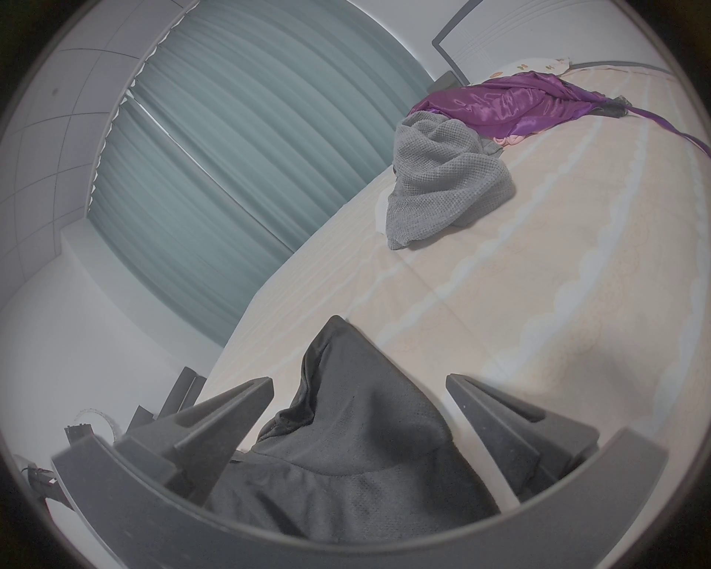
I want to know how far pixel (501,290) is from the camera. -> I'd estimate 11.0 centimeters.
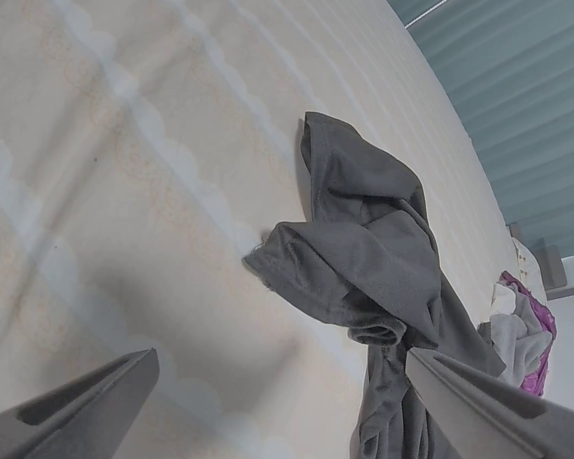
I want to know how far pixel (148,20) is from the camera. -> I'd estimate 13.7 centimeters.
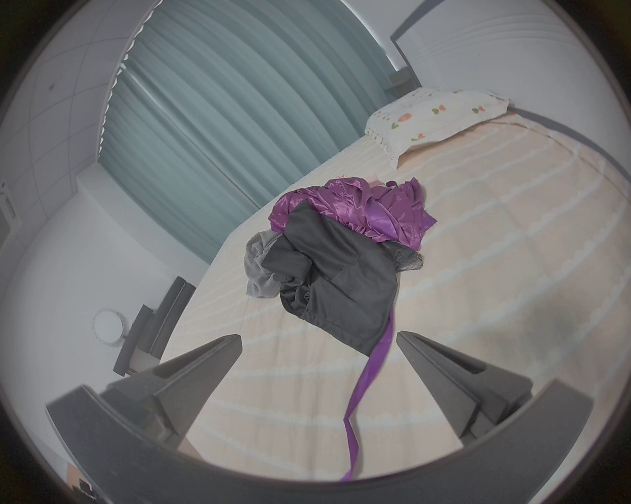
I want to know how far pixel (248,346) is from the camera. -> I'd estimate 36.3 centimeters.
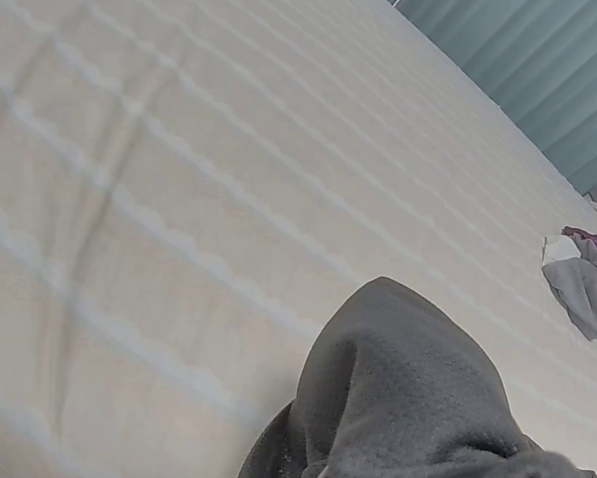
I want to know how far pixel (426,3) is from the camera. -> I'd estimate 139.8 centimeters.
